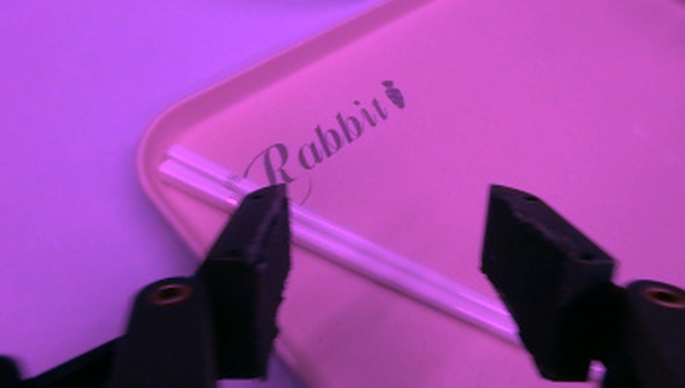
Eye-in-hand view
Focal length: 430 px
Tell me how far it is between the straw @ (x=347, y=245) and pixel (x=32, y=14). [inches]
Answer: Approximately 8.3 inches.
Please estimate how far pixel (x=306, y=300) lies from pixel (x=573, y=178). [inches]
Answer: Approximately 5.7 inches.
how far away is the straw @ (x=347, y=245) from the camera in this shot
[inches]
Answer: Approximately 6.9 inches.
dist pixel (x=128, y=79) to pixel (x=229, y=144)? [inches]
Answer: Approximately 2.6 inches.
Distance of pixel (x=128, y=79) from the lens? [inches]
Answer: Approximately 8.4 inches.
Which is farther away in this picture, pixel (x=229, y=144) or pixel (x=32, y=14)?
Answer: Pixel (x=32, y=14).
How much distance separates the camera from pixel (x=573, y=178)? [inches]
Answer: Approximately 8.2 inches.
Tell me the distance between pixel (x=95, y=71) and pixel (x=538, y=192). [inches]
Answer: Approximately 8.8 inches.
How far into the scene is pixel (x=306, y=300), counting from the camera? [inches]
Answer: Approximately 6.4 inches.
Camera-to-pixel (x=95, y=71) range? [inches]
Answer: Approximately 8.4 inches.
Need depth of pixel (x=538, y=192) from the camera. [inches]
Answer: Approximately 7.9 inches.
